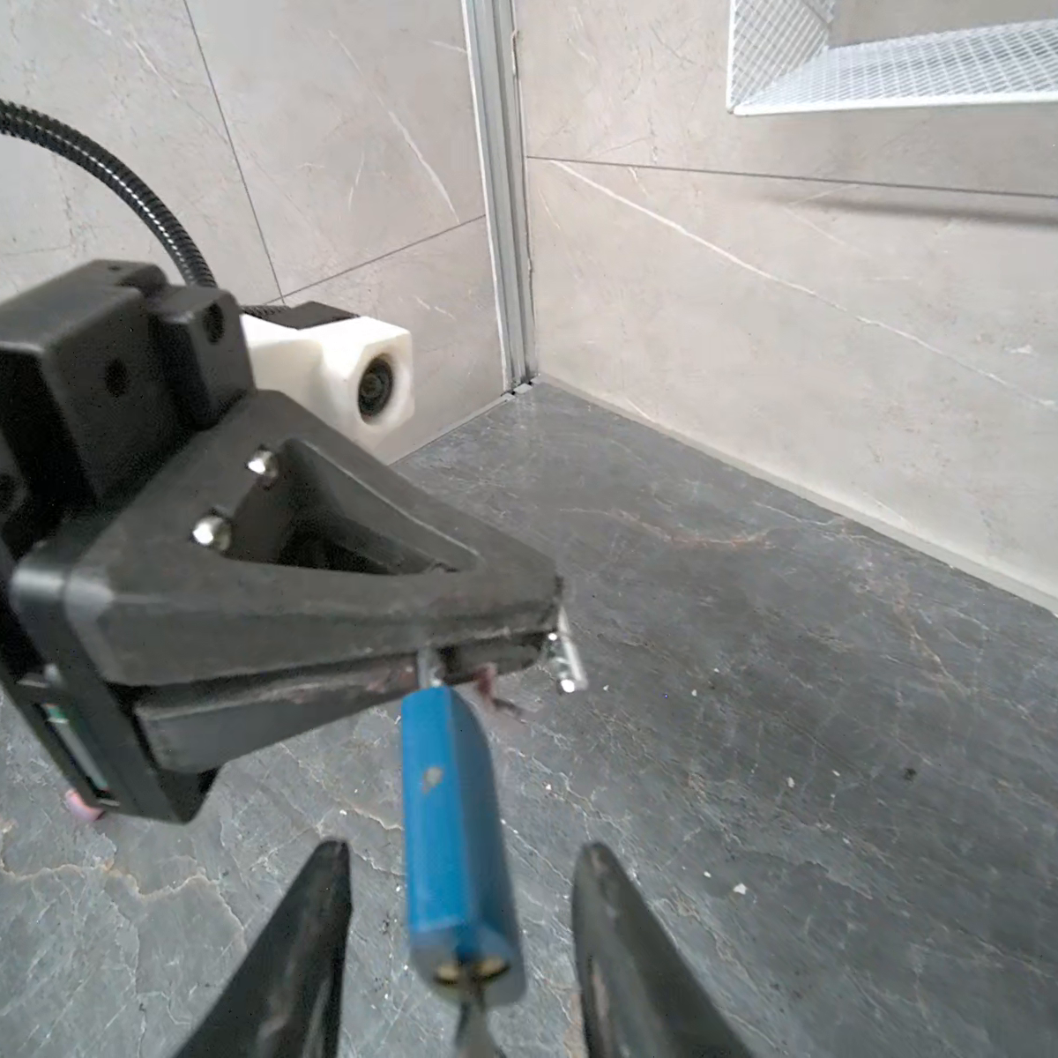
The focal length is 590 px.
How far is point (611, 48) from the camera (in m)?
0.526
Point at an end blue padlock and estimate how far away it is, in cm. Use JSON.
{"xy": [461, 909], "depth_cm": 7.6}
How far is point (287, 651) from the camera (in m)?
0.101
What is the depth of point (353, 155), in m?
0.589
